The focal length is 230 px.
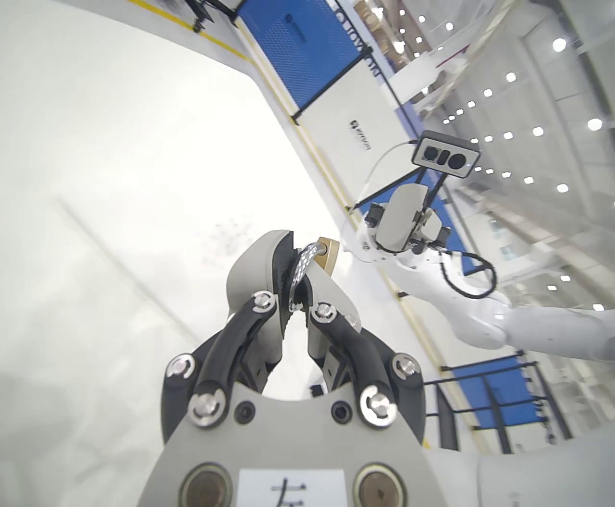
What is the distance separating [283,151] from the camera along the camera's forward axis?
586 mm

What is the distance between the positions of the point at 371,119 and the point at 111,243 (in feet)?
9.887

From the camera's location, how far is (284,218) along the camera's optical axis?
1.497 feet

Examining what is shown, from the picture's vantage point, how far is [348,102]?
8.547 ft

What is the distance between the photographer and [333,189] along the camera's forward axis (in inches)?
121.24

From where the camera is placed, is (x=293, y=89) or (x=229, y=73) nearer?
(x=229, y=73)

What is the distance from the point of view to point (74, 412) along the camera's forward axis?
0.461 feet

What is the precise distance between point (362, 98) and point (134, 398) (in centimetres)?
312.7

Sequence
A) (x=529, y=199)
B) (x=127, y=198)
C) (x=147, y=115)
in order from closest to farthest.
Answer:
(x=127, y=198), (x=147, y=115), (x=529, y=199)

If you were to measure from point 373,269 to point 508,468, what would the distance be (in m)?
2.851

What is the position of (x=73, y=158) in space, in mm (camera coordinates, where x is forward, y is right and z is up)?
(196, -206, 87)

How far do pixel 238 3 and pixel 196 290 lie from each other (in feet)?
12.822

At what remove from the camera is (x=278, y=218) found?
17.25 inches

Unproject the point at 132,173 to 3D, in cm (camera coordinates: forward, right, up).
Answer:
(23.8, -17.8, 8.6)

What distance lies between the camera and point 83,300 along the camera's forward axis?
0.168 m

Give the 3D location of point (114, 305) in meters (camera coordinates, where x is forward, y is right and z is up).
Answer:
(0.184, -0.153, -0.043)

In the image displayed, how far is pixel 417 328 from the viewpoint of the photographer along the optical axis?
3.557m

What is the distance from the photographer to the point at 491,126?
175.31 inches

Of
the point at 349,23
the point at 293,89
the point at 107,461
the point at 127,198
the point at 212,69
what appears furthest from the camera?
the point at 293,89

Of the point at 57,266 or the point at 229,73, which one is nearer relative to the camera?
the point at 57,266

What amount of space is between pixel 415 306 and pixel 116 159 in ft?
12.461

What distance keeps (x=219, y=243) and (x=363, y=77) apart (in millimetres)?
2994

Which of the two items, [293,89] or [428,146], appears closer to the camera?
[428,146]
